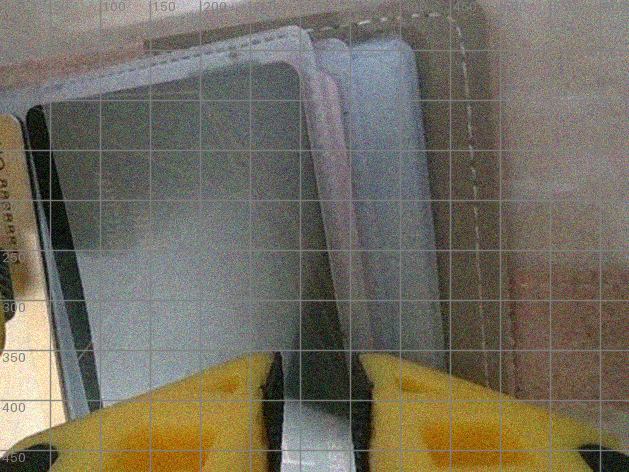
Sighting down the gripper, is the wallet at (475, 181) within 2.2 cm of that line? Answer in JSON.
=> {"value": false}
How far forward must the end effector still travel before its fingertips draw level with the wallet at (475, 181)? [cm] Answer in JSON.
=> {"value_cm": 1.1}
